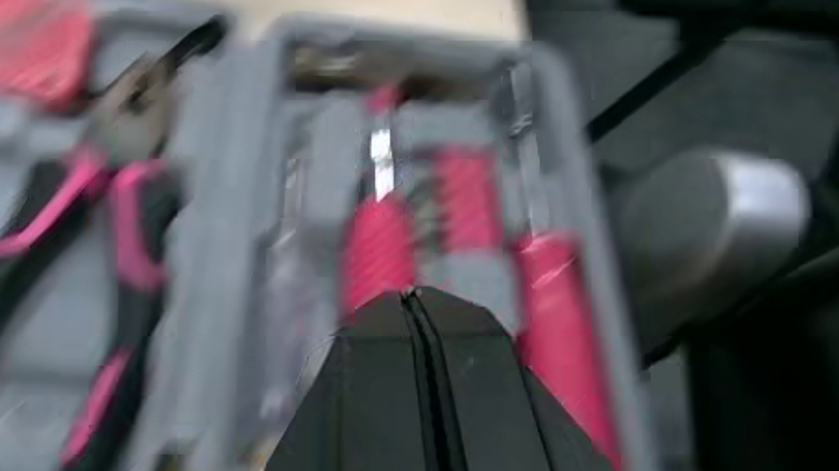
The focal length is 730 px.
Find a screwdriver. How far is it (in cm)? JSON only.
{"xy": [559, 340], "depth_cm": 19.3}
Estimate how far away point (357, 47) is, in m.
0.257
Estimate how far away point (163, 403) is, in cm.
17.2
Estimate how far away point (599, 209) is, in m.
0.225
